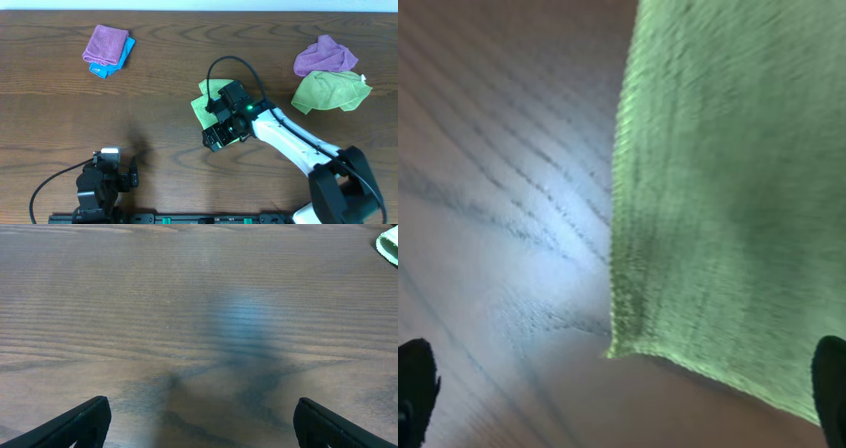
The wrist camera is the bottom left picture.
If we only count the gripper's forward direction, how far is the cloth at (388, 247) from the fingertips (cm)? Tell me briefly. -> The approach-axis offset between the TCP and the cloth at (388, 247) is 19.4 centimetres.
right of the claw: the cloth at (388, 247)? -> Yes.
